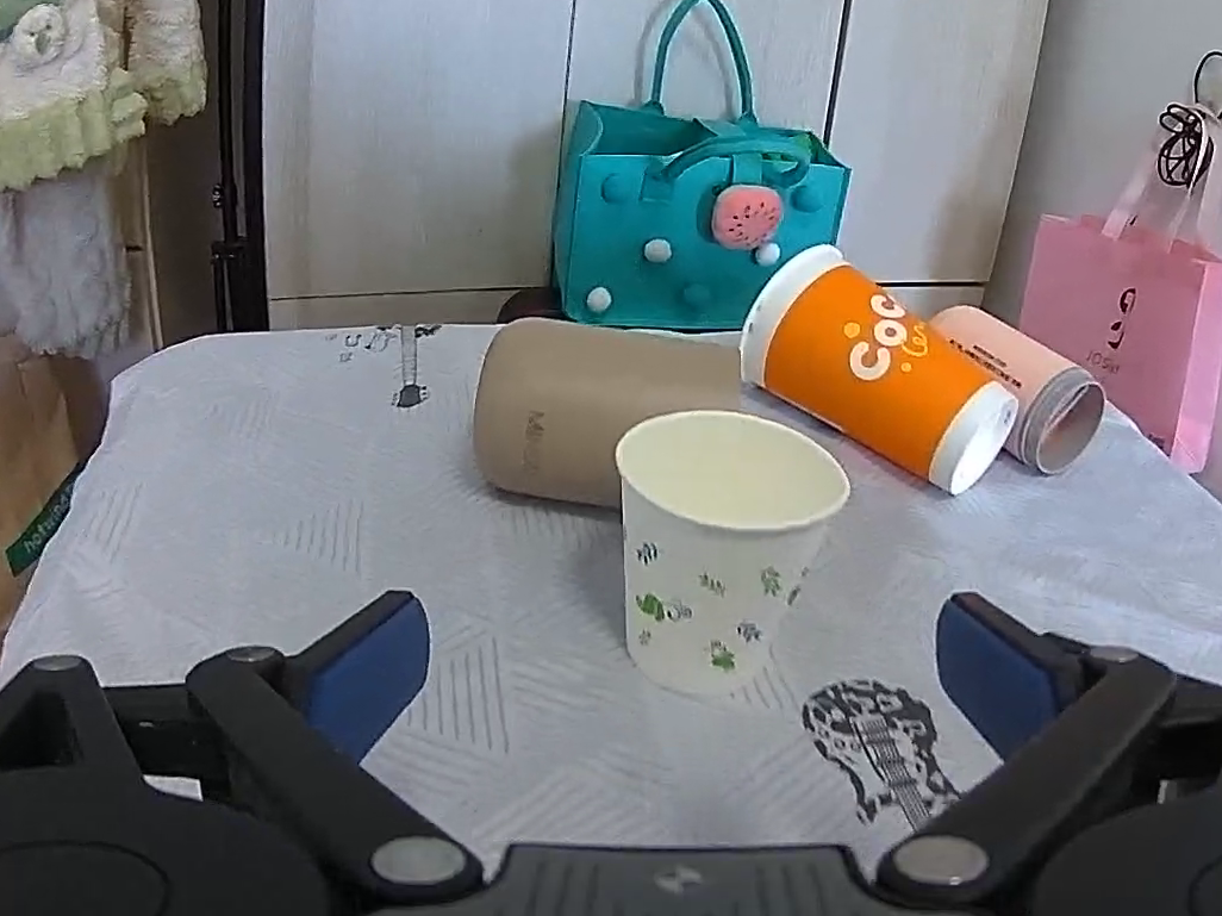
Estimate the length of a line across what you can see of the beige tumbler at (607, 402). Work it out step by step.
Actual size ~ 7.2 cm
Endpoints: (599, 507), (613, 329)
Size in the image = sqrt((613 - 599)**2 + (507 - 329)**2) = 179 px
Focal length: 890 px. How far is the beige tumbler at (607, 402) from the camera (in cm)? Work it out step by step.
Distance from the camera = focal length * actual size / size in the image = 890 * 7.2 / 179 = 35.8 cm
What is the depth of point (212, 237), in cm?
114.0
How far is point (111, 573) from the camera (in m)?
0.285
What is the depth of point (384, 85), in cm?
89.2
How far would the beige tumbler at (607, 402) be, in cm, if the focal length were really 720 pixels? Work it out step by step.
Distance from the camera = focal length * actual size / size in the image = 720 * 7.2 / 179 = 29.0 cm
